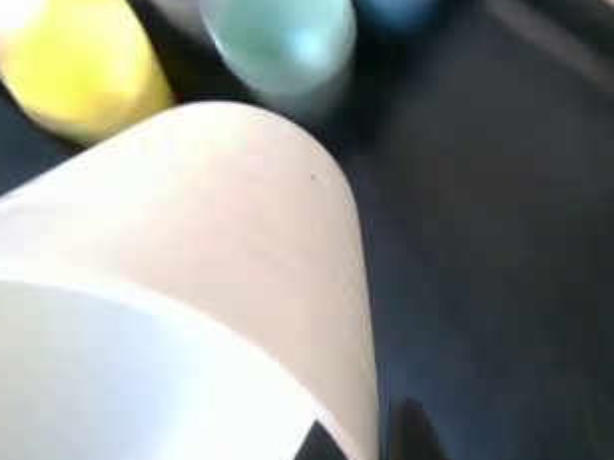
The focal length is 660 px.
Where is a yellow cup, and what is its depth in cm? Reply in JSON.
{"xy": [80, 72], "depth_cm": 34.2}
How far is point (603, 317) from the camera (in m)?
0.39
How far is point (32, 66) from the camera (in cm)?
34.2
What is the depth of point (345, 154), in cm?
41.9
